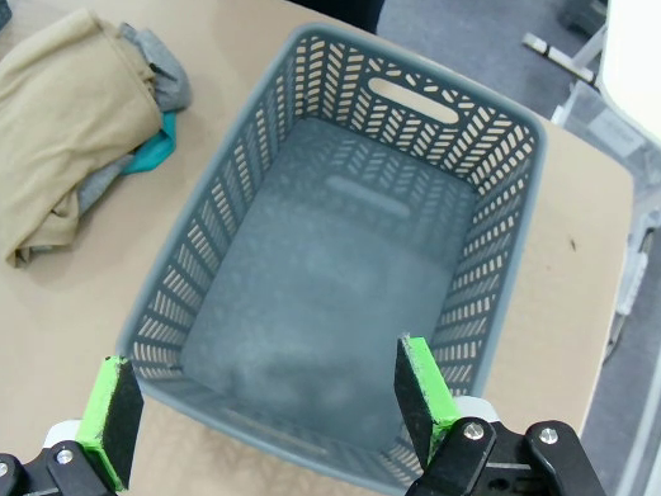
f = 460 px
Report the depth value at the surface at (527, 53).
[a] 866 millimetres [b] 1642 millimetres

b

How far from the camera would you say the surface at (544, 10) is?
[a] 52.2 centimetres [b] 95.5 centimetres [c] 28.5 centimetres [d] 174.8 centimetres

d

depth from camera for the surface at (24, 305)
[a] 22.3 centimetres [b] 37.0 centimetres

b

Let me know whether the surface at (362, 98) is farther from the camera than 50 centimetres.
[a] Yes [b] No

b

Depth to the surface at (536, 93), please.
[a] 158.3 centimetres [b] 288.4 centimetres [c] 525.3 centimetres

a

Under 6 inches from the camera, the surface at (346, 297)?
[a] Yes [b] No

b

